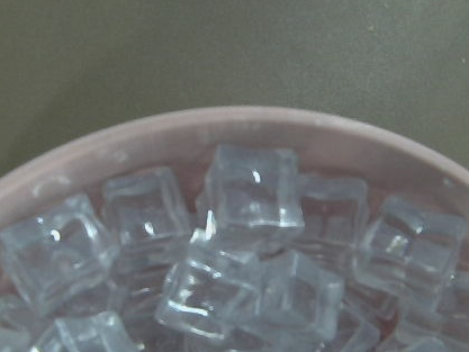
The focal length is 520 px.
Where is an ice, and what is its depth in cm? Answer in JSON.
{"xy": [59, 252], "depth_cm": 13.7}
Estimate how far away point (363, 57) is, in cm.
23.4
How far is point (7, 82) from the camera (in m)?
0.209
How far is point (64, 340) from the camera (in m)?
0.141
